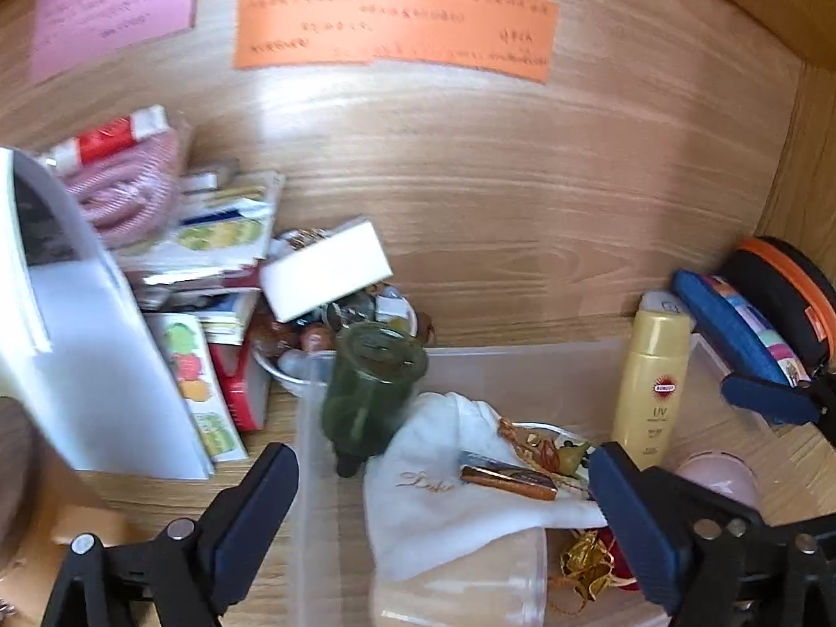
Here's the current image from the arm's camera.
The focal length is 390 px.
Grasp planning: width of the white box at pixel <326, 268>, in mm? ~34 millimetres
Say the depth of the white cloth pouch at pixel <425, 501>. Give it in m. ~0.143 metres
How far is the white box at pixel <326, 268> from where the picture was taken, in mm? ~209 millimetres
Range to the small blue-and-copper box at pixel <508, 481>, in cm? ~16.5 centimetres
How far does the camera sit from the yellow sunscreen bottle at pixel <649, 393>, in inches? ~8.2 inches
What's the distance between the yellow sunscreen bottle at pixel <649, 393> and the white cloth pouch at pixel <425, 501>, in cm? ~14.7 centimetres
